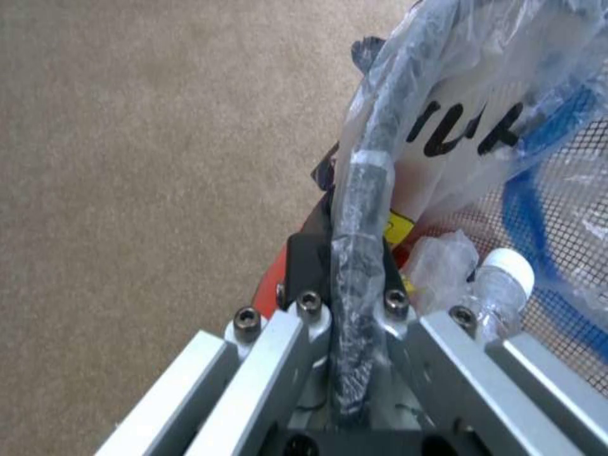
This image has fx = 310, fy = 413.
Is the spot at (550, 29) in front of the spot at (572, 119), as seen from the camera?
Answer:
yes
I'm trying to tell which is farther from the camera, the spot at (23, 253) or the spot at (505, 312).
Answer:
The spot at (23, 253) is deeper.
Please tell me the depth of the spot at (114, 368) as seen from the camera.
Answer:
Approximately 36.9 centimetres.
How far off is the spot at (331, 25) from whoever took this picture?
Answer:
80.1 centimetres.
What's the range from the camera to the spot at (75, 164)?
Answer:
45.3 centimetres.
